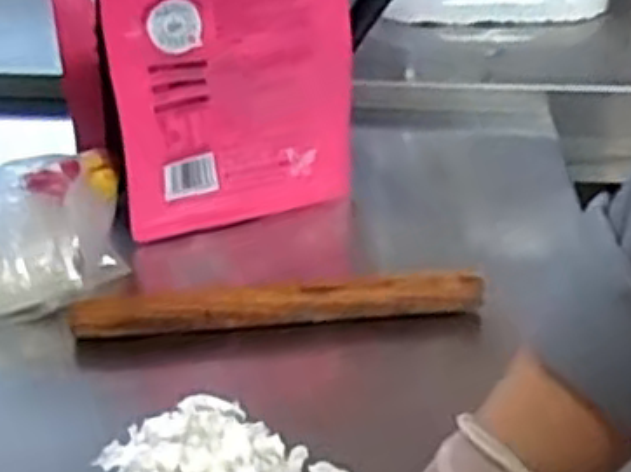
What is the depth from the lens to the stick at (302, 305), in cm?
61.2
